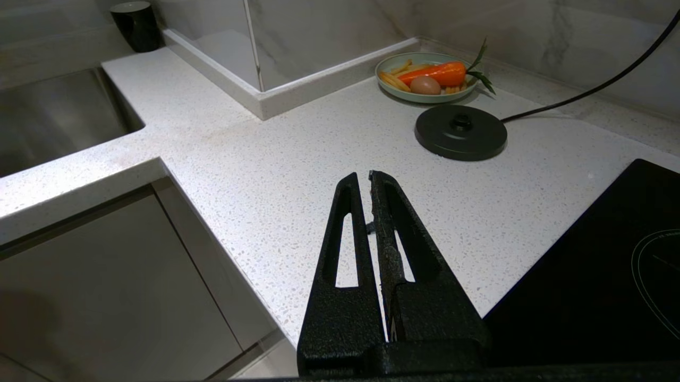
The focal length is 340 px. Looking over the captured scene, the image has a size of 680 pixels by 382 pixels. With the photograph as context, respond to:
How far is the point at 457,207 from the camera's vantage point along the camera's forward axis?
44.1 centimetres

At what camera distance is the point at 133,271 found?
63.5cm

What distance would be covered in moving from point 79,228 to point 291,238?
0.37m

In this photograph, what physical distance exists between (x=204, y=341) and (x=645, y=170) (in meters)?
0.99

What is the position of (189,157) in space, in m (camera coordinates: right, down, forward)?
(-0.236, -0.050, 0.532)

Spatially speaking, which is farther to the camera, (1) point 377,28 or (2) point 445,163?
(1) point 377,28

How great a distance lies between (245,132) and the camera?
0.58 meters

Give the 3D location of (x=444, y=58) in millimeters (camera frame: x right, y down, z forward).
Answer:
(220, -281, 729)

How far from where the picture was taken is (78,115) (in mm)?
855

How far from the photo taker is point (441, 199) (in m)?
0.45

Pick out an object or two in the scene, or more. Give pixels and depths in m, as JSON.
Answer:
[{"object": "round black base disc", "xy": [460, 131], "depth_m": 0.534}]

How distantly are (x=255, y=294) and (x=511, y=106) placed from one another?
0.54 metres

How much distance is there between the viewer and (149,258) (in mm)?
642

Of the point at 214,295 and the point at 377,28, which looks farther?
the point at 214,295

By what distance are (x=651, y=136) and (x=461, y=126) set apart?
283 mm

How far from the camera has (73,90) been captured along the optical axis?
2.700ft

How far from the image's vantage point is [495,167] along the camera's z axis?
0.50m

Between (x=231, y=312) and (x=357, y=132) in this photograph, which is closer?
(x=357, y=132)
